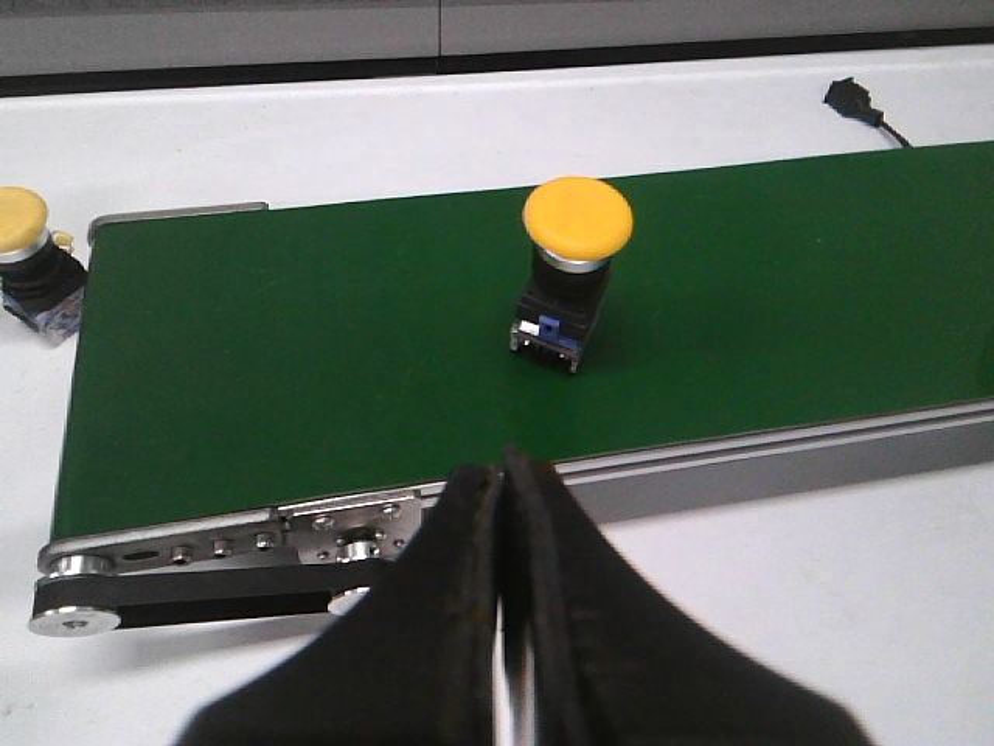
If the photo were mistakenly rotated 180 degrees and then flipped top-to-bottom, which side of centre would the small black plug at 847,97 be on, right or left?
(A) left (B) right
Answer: A
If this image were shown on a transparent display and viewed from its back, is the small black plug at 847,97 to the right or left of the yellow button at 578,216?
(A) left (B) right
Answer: A
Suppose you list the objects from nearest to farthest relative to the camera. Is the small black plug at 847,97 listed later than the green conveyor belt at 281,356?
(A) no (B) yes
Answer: B
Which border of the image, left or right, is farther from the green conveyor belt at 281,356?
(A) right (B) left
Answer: A
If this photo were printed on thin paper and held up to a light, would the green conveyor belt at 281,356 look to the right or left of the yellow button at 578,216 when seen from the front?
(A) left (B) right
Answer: A
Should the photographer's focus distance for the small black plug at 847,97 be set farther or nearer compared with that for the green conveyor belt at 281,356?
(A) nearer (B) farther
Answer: B
